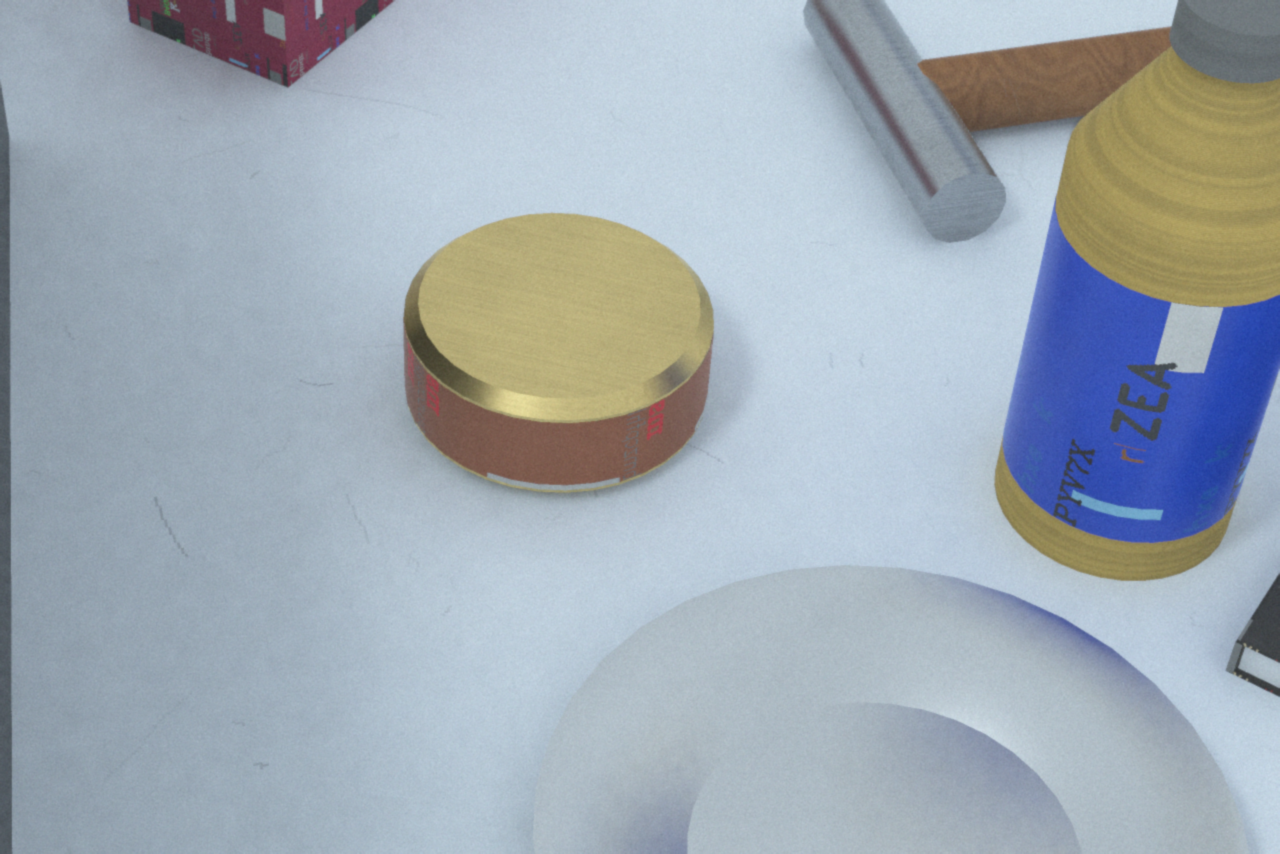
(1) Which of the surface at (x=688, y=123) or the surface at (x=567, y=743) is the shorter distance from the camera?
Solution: The surface at (x=567, y=743)
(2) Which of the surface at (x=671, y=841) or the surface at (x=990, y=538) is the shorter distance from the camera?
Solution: The surface at (x=671, y=841)
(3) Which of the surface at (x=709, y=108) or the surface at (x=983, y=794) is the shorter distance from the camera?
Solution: The surface at (x=983, y=794)
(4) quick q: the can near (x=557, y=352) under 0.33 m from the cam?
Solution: Nope
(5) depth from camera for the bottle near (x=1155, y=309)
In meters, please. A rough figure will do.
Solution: 0.57 m
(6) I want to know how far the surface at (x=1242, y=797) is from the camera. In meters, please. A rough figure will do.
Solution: 0.59 m
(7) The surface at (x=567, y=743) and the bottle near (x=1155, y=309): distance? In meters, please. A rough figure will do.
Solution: 0.17 m
